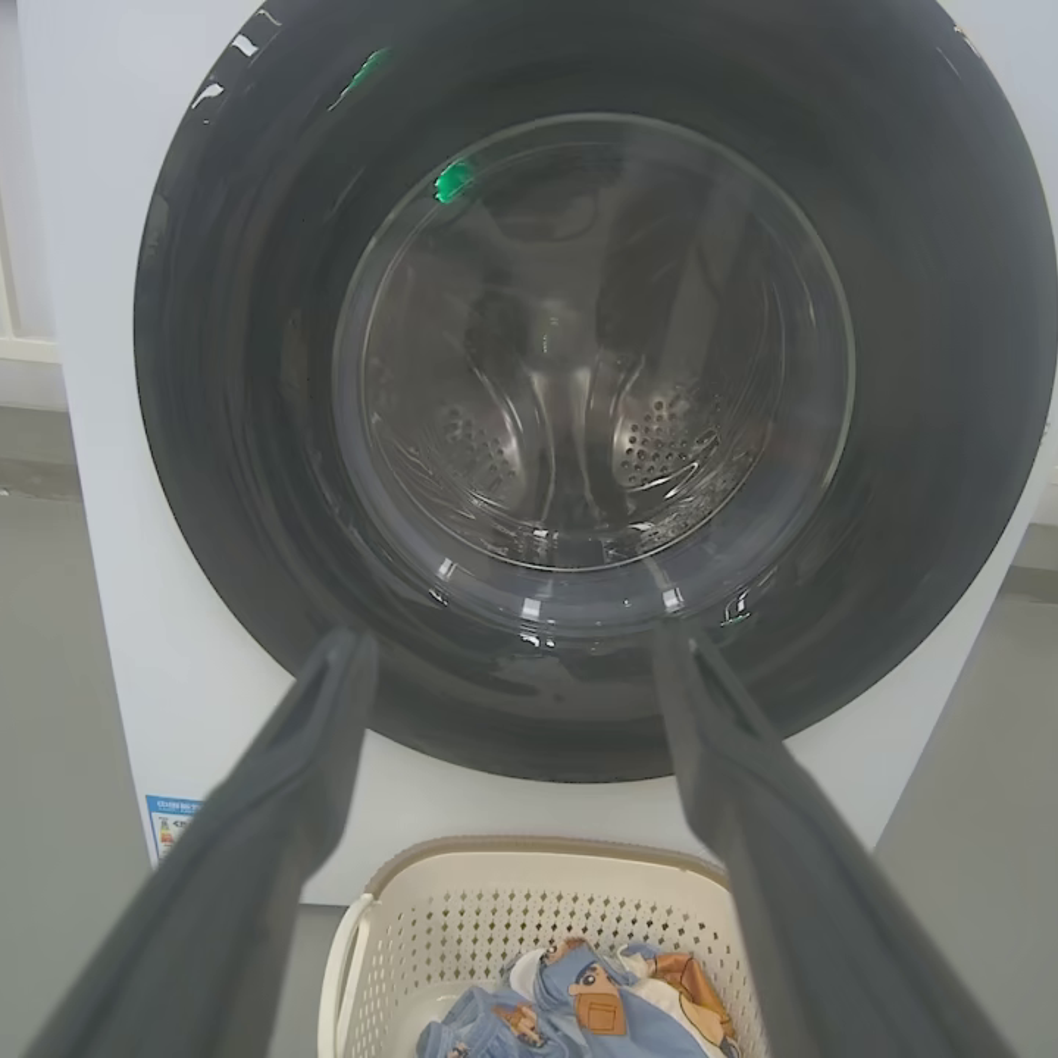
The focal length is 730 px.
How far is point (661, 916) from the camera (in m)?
0.566
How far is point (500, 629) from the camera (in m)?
0.480
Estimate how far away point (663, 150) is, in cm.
35.8
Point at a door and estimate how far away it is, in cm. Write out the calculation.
Position in the image: (963, 366)
Edge pixels: (138, 391), (1049, 391)
Size in pixels = 1049 - 138 = 911 px
Physical size ≈ 47.8 cm
Depth = focal length * physical size / size in pixels = 730 * 47.8 / 911 = 38.3 cm
